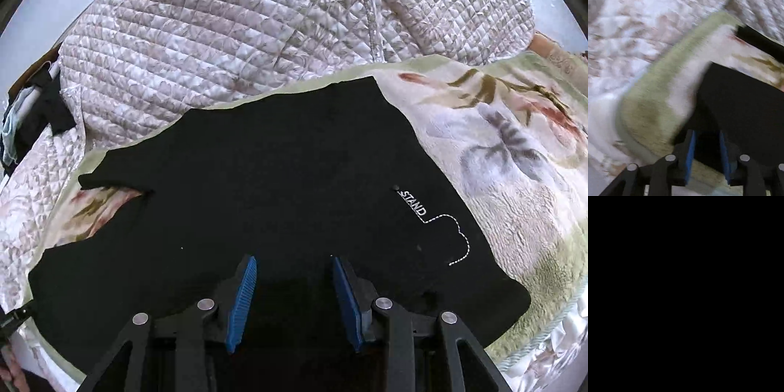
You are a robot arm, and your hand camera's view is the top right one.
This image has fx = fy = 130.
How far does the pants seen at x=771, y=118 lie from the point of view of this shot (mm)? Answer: 141 millimetres
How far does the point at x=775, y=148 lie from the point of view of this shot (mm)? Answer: 118 millimetres
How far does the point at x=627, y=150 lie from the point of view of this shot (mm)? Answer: 123 millimetres
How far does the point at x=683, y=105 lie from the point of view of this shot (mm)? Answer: 152 millimetres
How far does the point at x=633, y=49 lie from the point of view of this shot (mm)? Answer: 179 millimetres
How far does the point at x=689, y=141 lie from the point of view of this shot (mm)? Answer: 98 millimetres
